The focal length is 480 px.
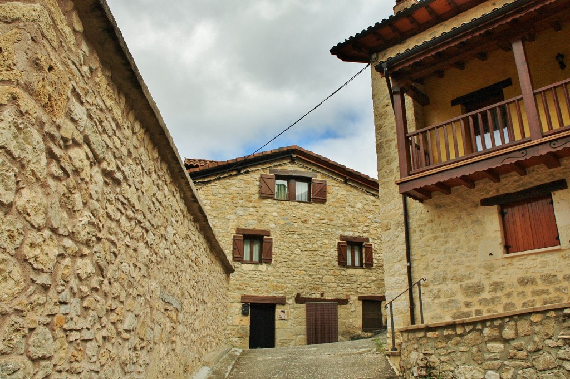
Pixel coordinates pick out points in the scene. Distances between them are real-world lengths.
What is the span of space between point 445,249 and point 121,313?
5.91m

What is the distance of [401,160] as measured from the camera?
813 cm

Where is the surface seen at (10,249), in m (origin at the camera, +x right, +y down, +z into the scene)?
(-1.23, 0.27, 2.13)

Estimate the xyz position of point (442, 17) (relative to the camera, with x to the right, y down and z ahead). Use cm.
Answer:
(318, -348, 960)

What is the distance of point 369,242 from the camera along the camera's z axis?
15812 millimetres

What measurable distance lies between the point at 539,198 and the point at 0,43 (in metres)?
7.30

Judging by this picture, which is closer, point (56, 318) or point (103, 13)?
point (56, 318)

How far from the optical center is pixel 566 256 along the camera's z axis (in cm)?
676

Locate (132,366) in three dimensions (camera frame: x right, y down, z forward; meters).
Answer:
(-1.25, 1.45, 3.90)

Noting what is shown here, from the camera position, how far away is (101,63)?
3.30 metres

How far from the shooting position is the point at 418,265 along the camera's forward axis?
8312mm

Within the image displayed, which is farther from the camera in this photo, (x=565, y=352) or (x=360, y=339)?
(x=360, y=339)

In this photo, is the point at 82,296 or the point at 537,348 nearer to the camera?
the point at 82,296

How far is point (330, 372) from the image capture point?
25.2 ft

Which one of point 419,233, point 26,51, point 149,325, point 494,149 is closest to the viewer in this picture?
point 26,51

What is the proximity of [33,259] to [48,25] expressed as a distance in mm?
1221

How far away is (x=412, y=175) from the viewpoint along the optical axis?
7.96 meters

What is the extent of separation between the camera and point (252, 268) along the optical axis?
47.4ft

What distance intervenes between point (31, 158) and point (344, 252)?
13.5 metres

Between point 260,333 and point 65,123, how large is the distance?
40.2 feet

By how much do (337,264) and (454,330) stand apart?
28.1 ft

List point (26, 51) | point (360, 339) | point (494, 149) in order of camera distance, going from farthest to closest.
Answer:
1. point (360, 339)
2. point (494, 149)
3. point (26, 51)

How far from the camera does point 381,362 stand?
8.09 metres
